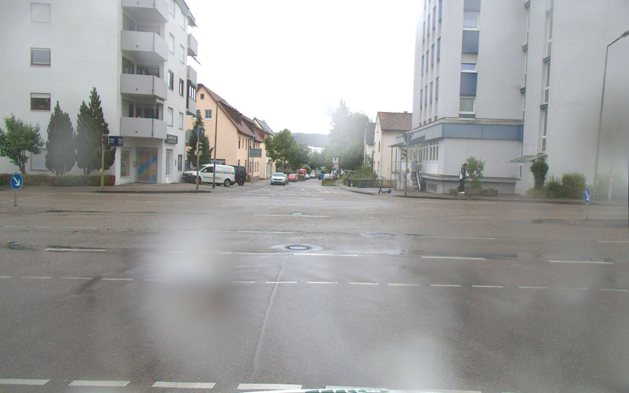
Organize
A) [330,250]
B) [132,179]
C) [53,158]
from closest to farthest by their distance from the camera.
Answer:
1. [330,250]
2. [53,158]
3. [132,179]

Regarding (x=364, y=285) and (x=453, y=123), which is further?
(x=453, y=123)

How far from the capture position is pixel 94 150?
32.5 metres

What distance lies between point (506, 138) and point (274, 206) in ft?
67.9

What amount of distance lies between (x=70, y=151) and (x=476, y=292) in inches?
1155

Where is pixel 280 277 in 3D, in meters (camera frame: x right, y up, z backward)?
(-0.69, -1.43, -9.45)

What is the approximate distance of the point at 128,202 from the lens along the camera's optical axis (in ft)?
80.0

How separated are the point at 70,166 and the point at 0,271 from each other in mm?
23912

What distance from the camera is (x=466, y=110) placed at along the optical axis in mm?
37455

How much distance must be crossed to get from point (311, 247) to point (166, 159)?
97.3 ft

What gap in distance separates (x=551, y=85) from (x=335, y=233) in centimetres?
2236

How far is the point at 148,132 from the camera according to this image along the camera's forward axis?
35.8 metres

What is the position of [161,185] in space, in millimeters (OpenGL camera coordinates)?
(-11341, 557, -38008)

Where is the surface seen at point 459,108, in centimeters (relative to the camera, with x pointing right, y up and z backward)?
(989, 567, -3729)

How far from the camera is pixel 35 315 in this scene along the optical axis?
6562 millimetres

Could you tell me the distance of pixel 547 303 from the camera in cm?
765

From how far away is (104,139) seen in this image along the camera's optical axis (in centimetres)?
3072

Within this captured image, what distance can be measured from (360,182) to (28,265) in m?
66.1

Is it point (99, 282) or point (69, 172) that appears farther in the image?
point (69, 172)

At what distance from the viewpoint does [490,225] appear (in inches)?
730

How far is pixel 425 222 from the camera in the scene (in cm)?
1888

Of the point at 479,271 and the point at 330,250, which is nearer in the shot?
the point at 479,271

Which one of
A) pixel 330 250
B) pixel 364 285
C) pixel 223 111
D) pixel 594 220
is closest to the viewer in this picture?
pixel 364 285
